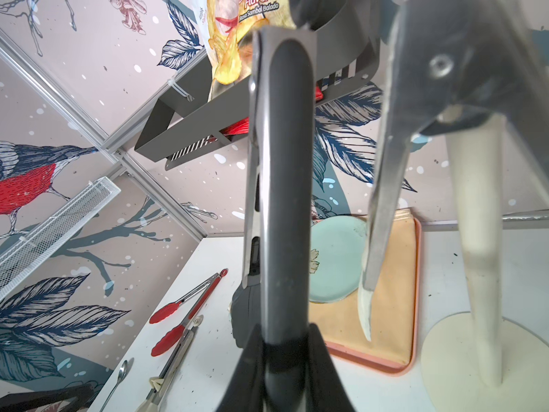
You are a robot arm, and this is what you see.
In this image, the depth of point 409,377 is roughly 30.3 cm.
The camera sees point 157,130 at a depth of 44.3 cm.
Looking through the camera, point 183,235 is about 91.0 cm away.
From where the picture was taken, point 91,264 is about 69.8 cm away.
